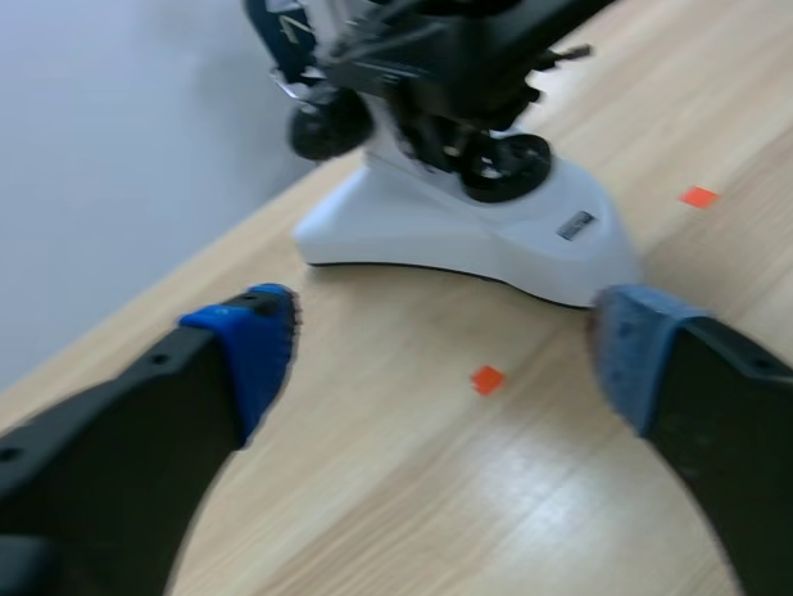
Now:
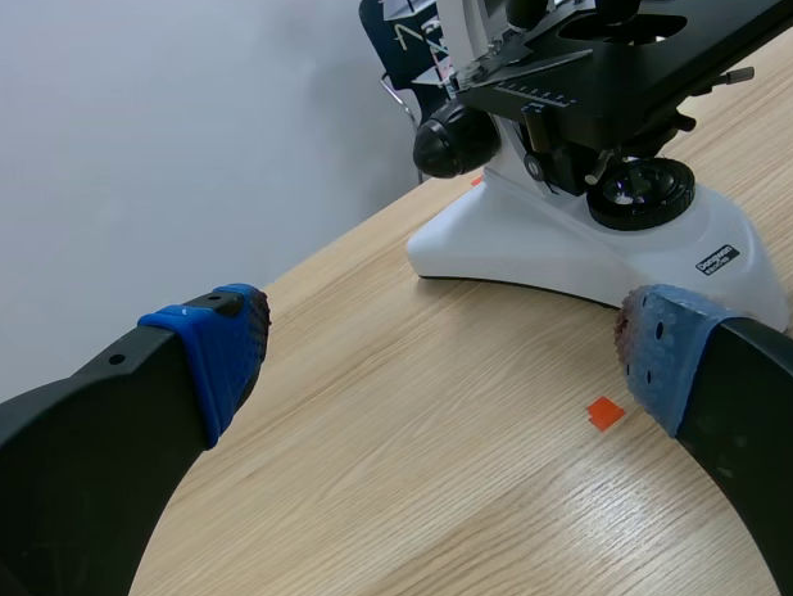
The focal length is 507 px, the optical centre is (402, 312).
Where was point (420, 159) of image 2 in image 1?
[292, 142]
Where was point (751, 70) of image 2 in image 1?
[588, 47]
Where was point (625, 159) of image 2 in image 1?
[489, 134]
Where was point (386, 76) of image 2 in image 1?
[277, 70]
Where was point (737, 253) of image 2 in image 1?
[591, 218]
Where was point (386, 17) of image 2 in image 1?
[270, 8]
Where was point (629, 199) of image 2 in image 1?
[496, 173]
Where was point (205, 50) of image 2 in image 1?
[70, 39]
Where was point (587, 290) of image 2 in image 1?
[466, 265]
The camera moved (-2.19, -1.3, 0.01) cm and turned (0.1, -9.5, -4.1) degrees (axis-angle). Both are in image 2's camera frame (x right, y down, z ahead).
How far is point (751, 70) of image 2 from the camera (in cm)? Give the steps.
Match in image 1: (588, 47)
Lens distortion: small
Corrected for the turn = (588, 47) rotated by (-0.1, 9.5, 4.1) degrees = (711, 44)
Disparity in x = 711 − 751 = -40 px
Pixels from centre = 711 − 402 = 309 px
Depth = (focal length × move right − pixels from centre × move ahead) / disparity = (507 × (-2.19) − 309 × 0.01) / (-40) = (-1110.33 − 3.09) / (-40) = -1113.42 / (-40) = 27.8 cm
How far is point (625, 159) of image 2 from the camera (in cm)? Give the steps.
Match in image 1: (489, 134)
Lens distortion: small
Corrected for the turn = (489, 134) rotated by (-0.1, 9.5, 4.1) degrees = (592, 137)
Disparity in x = 592 − 625 = -33 px
Pixels from centre = 592 − 402 = 190 px
Depth = (focal length × move right − pixels from centre × move ahead) / disparity = (507 × (-2.19) − 190 × 0.01) / (-33) = (-1110.33 − 1.9) / (-33) = -1112.23 / (-33) = 33.7 cm
